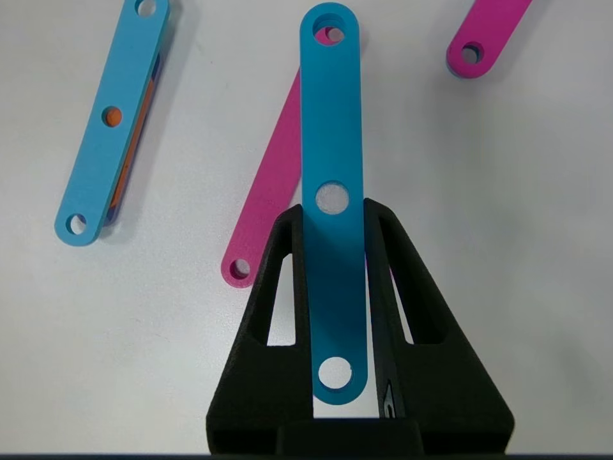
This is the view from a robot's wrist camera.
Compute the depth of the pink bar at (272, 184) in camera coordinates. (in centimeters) 18.2 cm
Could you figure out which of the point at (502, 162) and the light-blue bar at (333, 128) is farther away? the point at (502, 162)
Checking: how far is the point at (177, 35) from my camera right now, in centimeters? 19.1 cm
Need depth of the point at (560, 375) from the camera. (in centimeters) 18.0 cm
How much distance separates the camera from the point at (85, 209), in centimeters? 18.1 cm
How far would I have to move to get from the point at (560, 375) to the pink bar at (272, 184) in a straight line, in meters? 0.150 m
